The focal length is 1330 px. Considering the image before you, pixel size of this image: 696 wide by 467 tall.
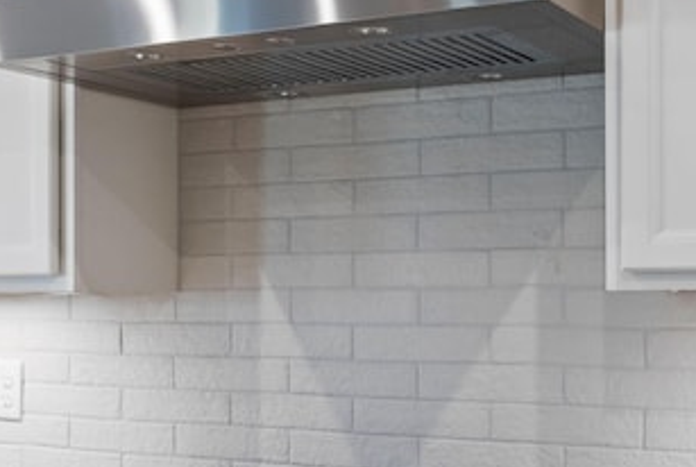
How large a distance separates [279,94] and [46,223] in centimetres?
48

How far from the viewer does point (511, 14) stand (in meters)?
1.76

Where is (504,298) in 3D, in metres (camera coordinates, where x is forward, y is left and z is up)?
(2.27, -0.27, -0.11)

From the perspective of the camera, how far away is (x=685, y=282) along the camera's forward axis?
69.8 inches

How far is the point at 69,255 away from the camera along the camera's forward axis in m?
2.28

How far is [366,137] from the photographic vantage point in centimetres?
241

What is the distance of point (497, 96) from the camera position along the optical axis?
2.27 meters

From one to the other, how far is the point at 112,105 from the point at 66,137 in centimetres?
13

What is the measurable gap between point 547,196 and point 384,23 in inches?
21.5

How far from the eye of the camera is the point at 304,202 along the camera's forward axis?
2464mm

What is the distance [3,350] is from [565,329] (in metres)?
1.22

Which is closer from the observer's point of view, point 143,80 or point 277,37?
point 277,37

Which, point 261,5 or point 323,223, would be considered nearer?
point 261,5

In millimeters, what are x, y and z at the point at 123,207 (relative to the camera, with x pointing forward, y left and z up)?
(2430, 408, 47)

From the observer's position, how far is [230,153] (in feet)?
8.36

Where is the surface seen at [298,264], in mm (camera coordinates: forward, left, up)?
(2467, 92, -57)

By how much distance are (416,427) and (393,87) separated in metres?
0.60

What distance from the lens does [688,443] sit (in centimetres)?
210

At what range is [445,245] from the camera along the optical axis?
2.32 m

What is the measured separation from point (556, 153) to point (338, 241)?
44cm
